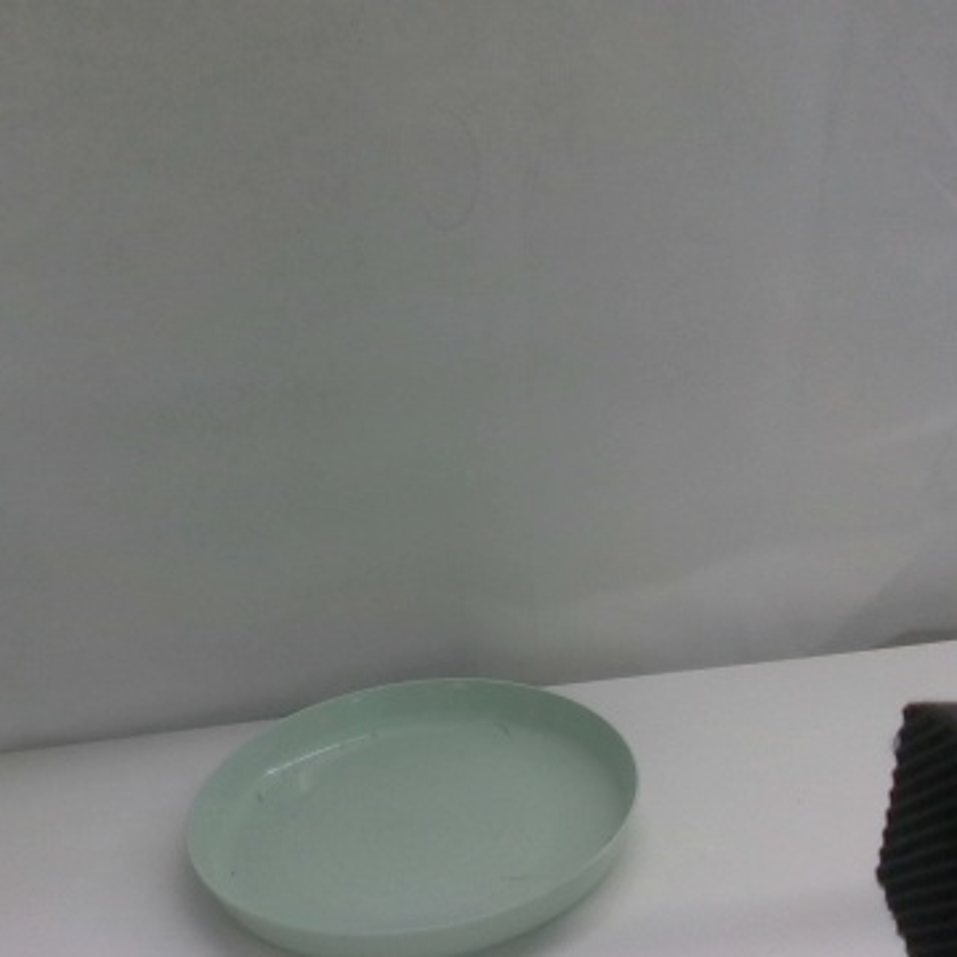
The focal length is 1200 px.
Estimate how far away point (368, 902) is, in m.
0.456
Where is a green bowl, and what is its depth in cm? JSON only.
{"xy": [418, 814], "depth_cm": 50.9}
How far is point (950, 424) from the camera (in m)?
0.614
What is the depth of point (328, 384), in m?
0.581
